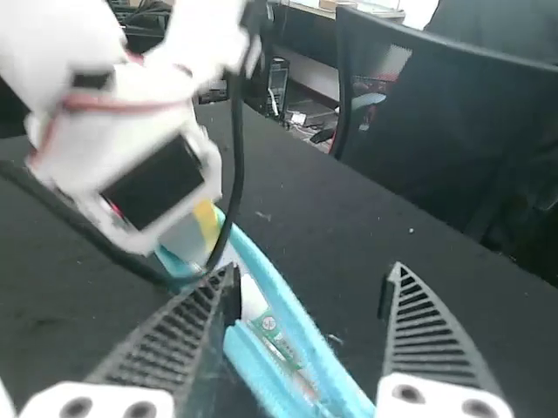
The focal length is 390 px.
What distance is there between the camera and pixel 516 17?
0.580 metres

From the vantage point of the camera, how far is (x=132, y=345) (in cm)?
8.7

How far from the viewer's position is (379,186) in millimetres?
505

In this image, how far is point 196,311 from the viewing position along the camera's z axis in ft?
0.327

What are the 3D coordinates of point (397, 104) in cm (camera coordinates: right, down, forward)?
(18.9, -17.9, 67.0)

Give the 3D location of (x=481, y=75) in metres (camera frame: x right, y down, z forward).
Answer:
(0.272, -0.187, 0.549)

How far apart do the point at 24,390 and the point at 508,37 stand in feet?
2.352

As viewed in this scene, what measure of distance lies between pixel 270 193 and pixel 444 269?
20.9cm

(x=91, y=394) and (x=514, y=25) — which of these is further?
(x=514, y=25)

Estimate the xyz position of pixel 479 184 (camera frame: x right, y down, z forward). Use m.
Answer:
(0.304, -0.039, 0.621)

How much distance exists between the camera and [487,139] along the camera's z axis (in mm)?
583

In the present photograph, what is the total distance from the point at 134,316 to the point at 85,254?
0.089 m

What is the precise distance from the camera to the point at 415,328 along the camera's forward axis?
94 millimetres

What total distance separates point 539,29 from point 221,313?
0.657 metres

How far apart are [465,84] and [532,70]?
8.9cm

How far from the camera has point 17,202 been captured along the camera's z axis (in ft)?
1.357

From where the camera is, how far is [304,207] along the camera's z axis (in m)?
0.458

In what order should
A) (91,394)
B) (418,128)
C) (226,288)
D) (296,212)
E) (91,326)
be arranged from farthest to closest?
(418,128), (296,212), (91,326), (226,288), (91,394)

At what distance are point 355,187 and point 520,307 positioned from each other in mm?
220

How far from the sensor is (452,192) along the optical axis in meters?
0.654

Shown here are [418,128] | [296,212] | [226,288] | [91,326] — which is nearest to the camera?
[226,288]

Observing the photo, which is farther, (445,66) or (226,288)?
(445,66)
